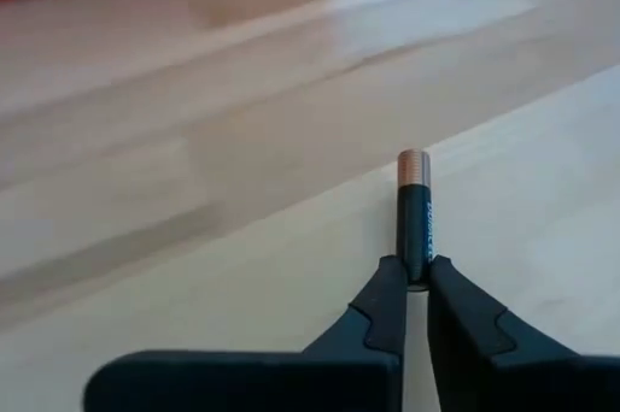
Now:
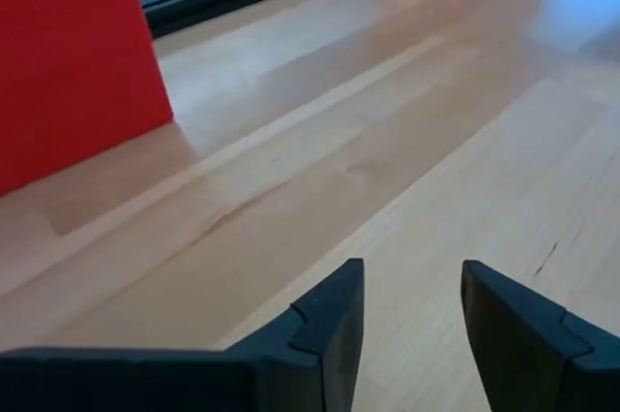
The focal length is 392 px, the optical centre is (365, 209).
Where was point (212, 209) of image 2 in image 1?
[362, 44]
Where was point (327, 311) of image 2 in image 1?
on the gripper
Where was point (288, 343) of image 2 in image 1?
on the gripper
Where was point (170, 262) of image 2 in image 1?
[314, 85]
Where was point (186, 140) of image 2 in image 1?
out of view
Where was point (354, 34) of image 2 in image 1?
out of view
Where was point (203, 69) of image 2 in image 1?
out of view
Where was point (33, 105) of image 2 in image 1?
out of view
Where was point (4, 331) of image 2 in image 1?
[146, 107]
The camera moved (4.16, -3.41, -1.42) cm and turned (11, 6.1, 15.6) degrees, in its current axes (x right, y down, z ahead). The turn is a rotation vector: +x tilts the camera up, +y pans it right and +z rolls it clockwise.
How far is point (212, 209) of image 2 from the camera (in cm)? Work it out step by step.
Same point in image 1: (362, 44)
Lens distortion: small
With the camera's turn undone = (362, 44) rotated by (-11, -6.1, -15.6) degrees = (289, 137)
Shift in x = 289 - 212 = 77 px
Pixels from centre = 289 - 365 = -76 px
Depth = (focal length × move right - pixels from centre × move ahead) / shift = (392 × 4.16 - (-76) × (-1.42)) / 77 = (1630.72 - 107.92) / 77 = 1522.8 / 77 = 19.8 cm
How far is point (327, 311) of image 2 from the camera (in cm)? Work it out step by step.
Same point in image 1: it moves with the camera, so can't triangulate
Estimated depth ≈ 7.4 cm
